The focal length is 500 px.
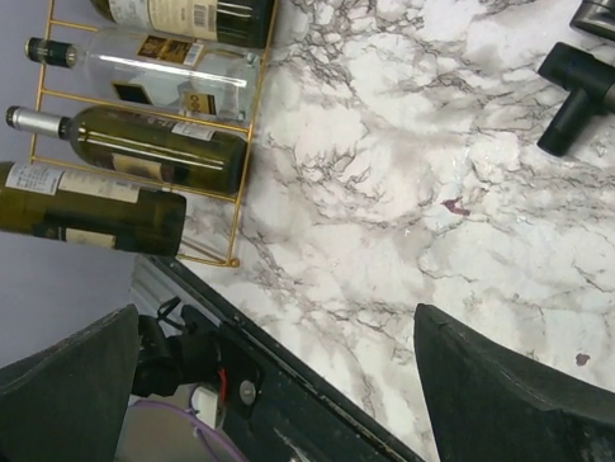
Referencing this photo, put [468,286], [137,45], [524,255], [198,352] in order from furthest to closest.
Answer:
[198,352]
[137,45]
[468,286]
[524,255]

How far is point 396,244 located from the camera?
0.455m

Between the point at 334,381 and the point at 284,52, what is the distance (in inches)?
14.95

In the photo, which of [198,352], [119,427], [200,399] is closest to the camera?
[119,427]

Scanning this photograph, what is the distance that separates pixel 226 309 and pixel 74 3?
1.524 ft

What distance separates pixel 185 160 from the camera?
580mm

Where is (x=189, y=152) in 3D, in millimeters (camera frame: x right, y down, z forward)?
(-138, -91, 580)

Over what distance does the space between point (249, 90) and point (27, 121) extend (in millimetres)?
272

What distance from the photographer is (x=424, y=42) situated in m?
0.450

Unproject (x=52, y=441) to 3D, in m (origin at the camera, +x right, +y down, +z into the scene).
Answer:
(-0.049, 0.041, 0.093)

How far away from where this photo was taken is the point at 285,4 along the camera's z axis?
60.1 cm

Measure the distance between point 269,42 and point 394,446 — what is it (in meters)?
0.469

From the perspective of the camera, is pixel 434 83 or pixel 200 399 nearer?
pixel 434 83

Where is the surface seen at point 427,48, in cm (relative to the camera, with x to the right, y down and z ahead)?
(10.6, -16.0, 44.7)

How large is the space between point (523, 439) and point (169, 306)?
716 mm

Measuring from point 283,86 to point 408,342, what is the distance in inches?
13.06

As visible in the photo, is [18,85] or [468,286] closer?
[468,286]

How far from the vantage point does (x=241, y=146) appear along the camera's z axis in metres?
0.599

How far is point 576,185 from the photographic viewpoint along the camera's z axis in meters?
0.347

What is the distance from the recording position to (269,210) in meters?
0.594

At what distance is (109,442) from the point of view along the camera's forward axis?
120mm

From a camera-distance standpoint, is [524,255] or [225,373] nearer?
[524,255]

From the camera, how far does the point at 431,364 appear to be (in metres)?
0.128
